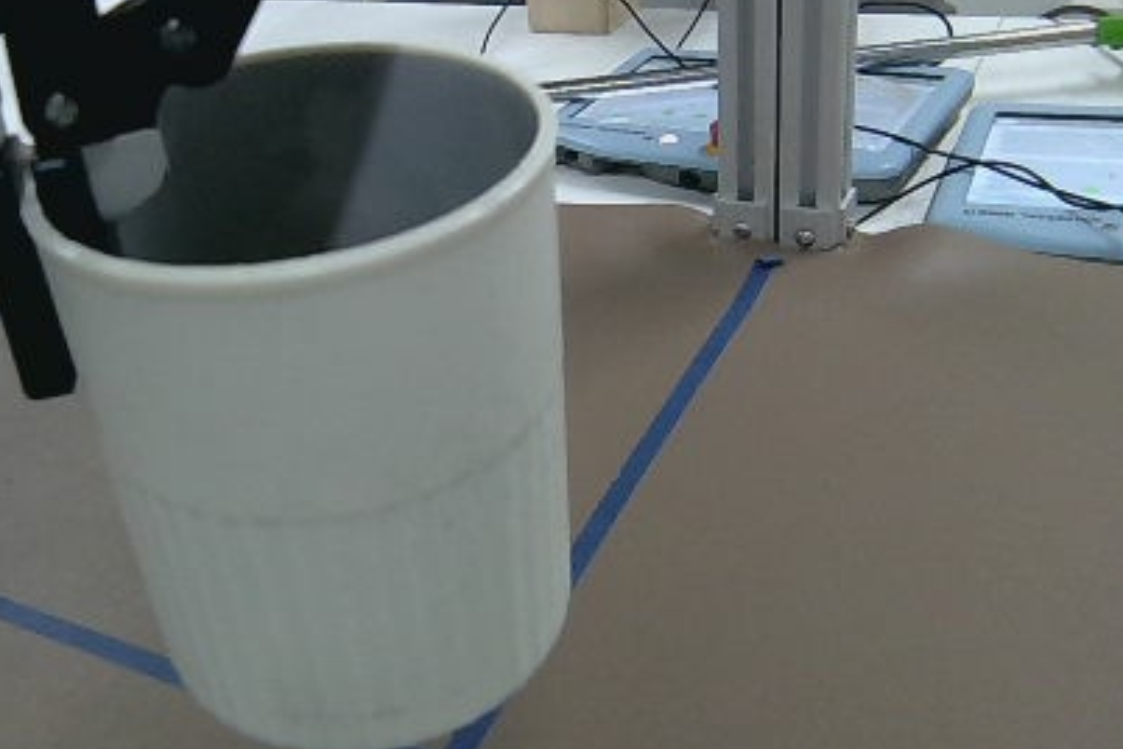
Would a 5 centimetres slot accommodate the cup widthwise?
no
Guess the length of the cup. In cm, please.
13.3 centimetres
